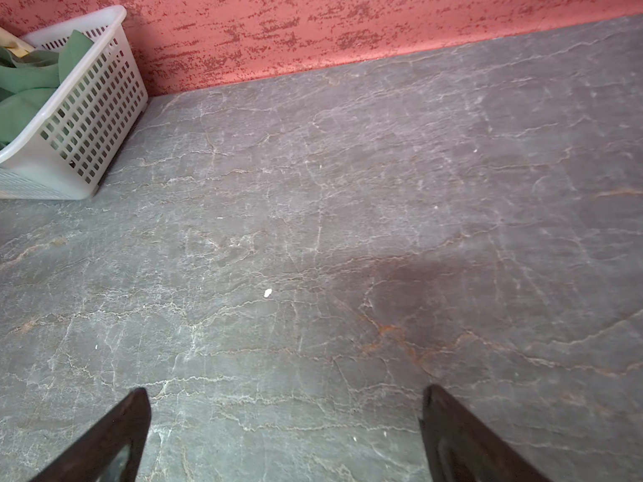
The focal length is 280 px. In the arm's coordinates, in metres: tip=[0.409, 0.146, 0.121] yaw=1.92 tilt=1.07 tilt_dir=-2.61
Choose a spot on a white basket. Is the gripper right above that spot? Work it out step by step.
White basket: at (53, 163)
Going straight down, the gripper lands at: (335, 424)
Gap right in the image ≈ -0.265 m
Gap up in the image ≈ 0.222 m
Image right, in the arm's axes = (cos(yaw), sin(yaw)) = (cos(1.92), sin(1.92)) = (-0.342, 0.940)
Image up, in the arm's axes = (-sin(yaw), cos(yaw)) = (-0.940, -0.342)
Move = gap right × image right + gap up × image up = -0.265 × (-0.342, 0.940) + 0.222 × (-0.940, -0.342) = (-0.118, -0.325) m
Goal = tip + move = (0.409, 0.146) + (-0.118, -0.325) = (0.291, -0.179) m
Length of the move = √((-0.118)² + (-0.325)²) = 0.346 m
Lined up (within 0.02 m)? 0.346 ≥ 0.02, so no
